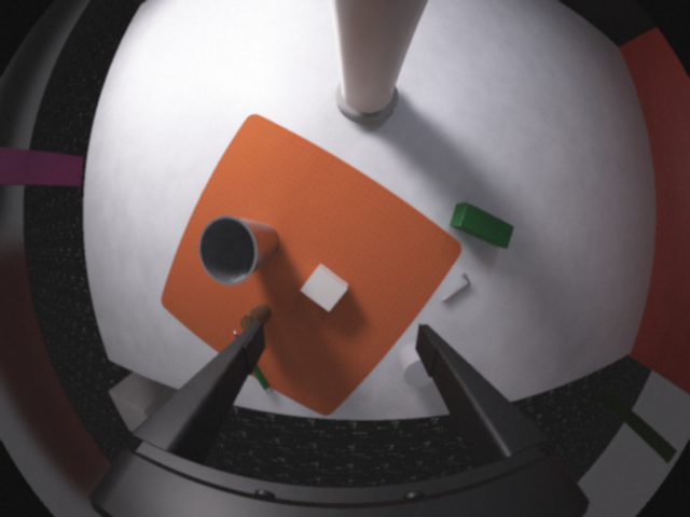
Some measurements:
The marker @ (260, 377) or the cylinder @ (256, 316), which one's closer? The cylinder.
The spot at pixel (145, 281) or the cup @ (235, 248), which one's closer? The cup @ (235, 248).
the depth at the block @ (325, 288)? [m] ~0.315 m.
